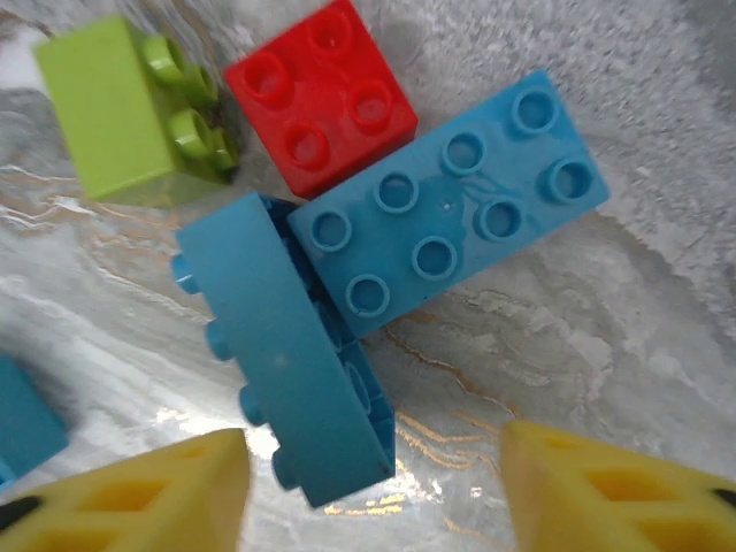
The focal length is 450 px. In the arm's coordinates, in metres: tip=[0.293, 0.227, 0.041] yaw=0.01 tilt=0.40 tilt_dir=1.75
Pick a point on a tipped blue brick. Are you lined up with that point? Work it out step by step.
Tipped blue brick: pixel (289, 368)
Going straight down, the gripper lands at: (374, 446)
Offset right in the picture ~ -0.016 m
Offset up in the picture ~ 0.017 m
Picture right, in the arm's axes = (cos(yaw), sin(yaw)) = (cos(0.01), sin(0.01)) = (1.000, 0.010)
Picture up, in the arm's axes = (-sin(yaw), cos(yaw)) = (-0.010, 1.000)
Move = offset right * picture right + offset up * picture up = -0.016 * (1.000, 0.010) + 0.017 * (-0.010, 1.000) = (-0.016, 0.017) m
Goal = tip + move = (0.293, 0.227) + (-0.016, 0.017) = (0.277, 0.244) m
Length of the move = sqrt((-0.016)**2 + 0.017**2) = 0.023 m
Lined up (within 0.02 m)? 0.023 >= 0.02, so no
